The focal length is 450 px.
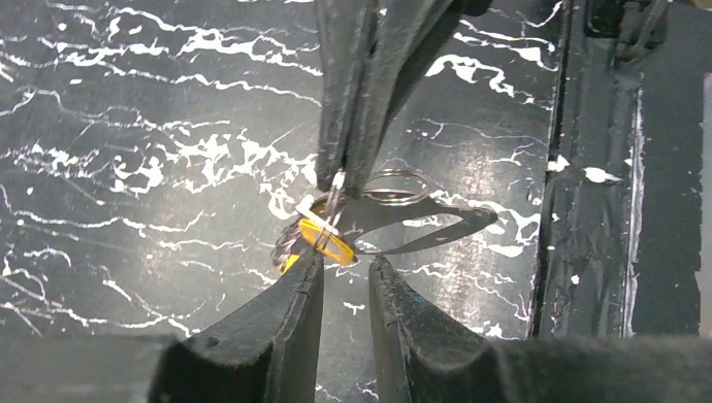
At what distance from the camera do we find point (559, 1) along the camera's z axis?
412 millimetres

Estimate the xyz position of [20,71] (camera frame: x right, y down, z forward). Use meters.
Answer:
(-0.298, -0.116, 0.389)

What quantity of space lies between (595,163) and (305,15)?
28.4 centimetres

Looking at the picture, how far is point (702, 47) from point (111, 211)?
53.0cm

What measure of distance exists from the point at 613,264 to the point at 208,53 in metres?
0.383

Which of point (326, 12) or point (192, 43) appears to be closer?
point (326, 12)

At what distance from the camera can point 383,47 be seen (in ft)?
0.369

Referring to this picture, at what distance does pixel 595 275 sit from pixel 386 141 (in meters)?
0.197

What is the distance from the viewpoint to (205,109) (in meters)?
0.381

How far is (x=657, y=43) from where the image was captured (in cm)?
39.5

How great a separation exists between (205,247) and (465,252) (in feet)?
0.674

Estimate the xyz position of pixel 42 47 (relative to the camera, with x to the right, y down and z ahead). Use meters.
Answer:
(-0.282, -0.139, 0.396)

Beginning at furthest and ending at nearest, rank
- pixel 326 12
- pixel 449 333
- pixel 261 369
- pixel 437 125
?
pixel 437 125
pixel 326 12
pixel 449 333
pixel 261 369

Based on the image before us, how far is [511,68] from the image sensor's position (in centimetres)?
39.3

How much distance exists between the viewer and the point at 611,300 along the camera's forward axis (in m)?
0.344

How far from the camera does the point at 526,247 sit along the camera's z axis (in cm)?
35.4

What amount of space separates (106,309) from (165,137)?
0.478 ft

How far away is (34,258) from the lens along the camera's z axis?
1.142 ft

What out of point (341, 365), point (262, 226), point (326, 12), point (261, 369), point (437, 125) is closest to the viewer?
point (261, 369)

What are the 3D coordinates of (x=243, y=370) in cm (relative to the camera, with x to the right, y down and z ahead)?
(-1.1, 1.7, 4.3)

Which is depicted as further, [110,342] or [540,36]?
[540,36]

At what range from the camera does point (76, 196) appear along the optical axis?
361 mm

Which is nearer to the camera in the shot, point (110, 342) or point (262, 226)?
point (110, 342)
